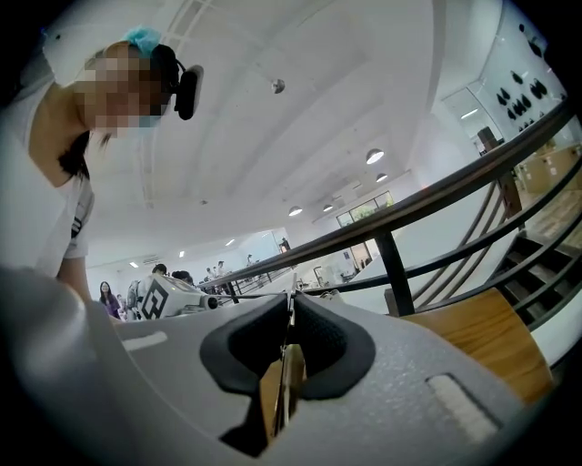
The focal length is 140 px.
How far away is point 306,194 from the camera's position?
5.66m

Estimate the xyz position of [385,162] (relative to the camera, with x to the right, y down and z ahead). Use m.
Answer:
(3.645, -2.574, 4.438)

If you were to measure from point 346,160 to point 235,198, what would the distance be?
4.12 m

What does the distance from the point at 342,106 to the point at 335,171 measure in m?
2.53

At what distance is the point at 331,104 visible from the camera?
2.37m

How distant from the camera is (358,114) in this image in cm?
272.1

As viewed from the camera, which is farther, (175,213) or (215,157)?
(175,213)

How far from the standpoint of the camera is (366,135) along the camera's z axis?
11.461ft

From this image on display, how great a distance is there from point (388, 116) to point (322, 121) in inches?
76.49

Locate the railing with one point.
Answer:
(436, 201)

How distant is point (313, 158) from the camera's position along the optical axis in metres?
4.04

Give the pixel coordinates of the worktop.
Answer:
[491, 338]

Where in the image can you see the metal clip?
[291,374]

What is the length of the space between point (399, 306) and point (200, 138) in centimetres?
342.5

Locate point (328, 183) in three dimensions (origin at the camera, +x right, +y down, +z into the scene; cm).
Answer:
(153.6, -184.6, 533.2)

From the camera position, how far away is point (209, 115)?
177.3 cm

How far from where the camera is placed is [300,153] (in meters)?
3.70

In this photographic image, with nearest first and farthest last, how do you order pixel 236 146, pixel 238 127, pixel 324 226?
1. pixel 238 127
2. pixel 236 146
3. pixel 324 226

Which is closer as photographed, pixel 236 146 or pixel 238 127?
pixel 238 127

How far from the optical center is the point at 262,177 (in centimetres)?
416.0
